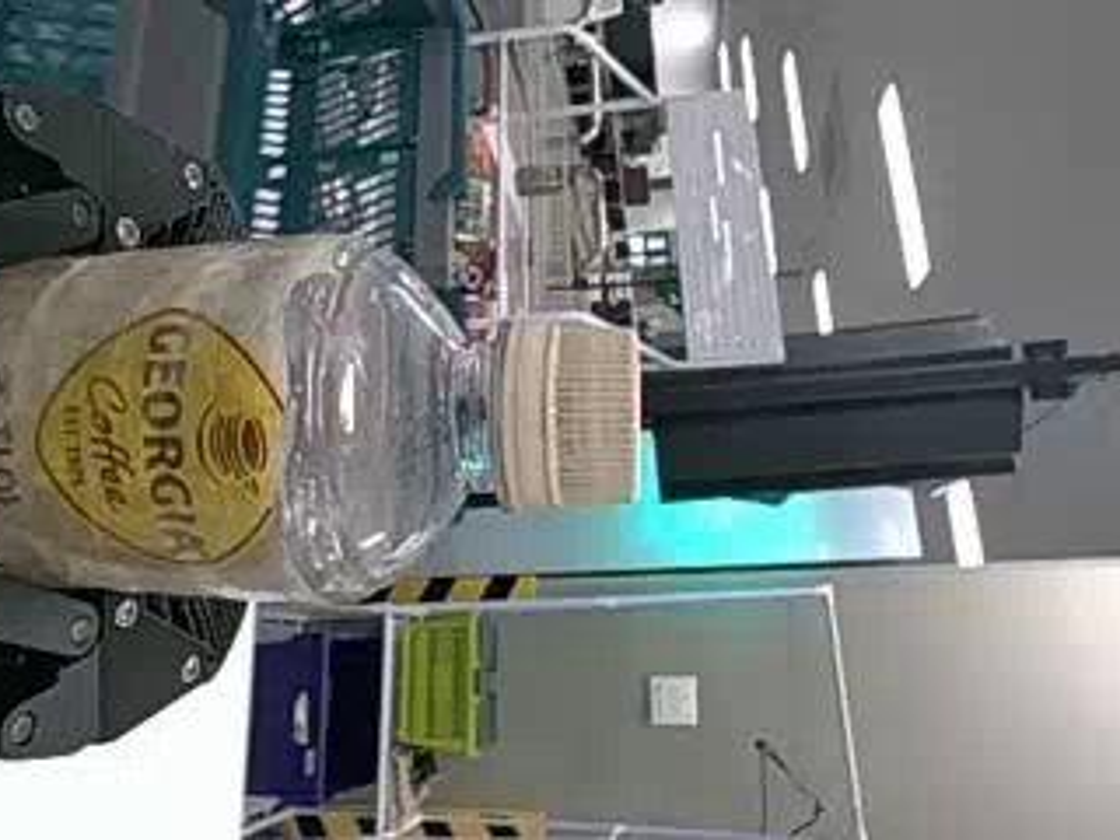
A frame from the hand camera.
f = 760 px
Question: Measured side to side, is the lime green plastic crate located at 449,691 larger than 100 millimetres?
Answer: Yes

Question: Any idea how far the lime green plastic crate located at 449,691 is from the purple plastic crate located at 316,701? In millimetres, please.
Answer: About 327 millimetres

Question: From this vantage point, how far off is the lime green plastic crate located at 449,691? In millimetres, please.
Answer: About 1867 millimetres

